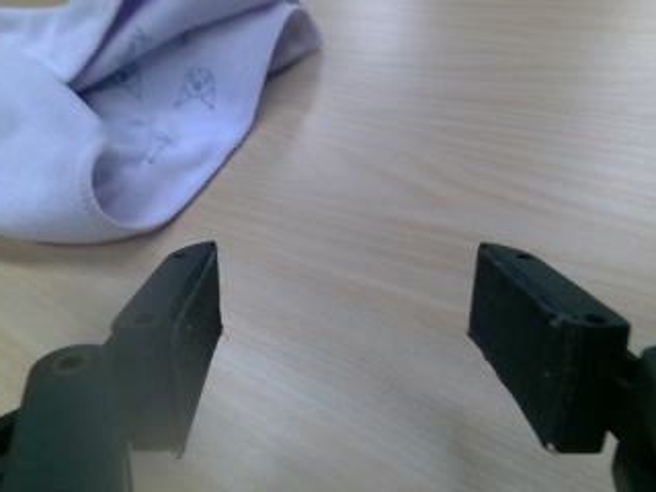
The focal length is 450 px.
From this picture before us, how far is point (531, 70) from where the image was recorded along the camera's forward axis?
24.6cm

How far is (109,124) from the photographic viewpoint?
26.0 centimetres

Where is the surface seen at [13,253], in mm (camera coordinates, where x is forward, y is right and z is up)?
(207, -152, -3)

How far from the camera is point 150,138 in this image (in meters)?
0.246

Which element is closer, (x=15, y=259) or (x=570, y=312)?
(x=570, y=312)

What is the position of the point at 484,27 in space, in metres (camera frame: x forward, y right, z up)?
(0.289, 0.100, 0.140)

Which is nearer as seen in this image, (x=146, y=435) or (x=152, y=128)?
(x=146, y=435)

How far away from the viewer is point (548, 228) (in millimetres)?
168

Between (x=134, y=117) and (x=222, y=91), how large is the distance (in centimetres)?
5.7

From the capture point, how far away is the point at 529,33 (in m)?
0.276

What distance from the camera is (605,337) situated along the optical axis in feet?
0.219

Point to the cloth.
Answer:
[48,113]

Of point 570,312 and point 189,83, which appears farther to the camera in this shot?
point 189,83

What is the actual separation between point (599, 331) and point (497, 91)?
201 millimetres

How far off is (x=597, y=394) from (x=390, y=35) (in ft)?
0.919

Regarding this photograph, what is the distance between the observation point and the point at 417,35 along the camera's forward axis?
294 millimetres

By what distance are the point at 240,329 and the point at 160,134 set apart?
0.145 metres

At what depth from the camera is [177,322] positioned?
71 millimetres
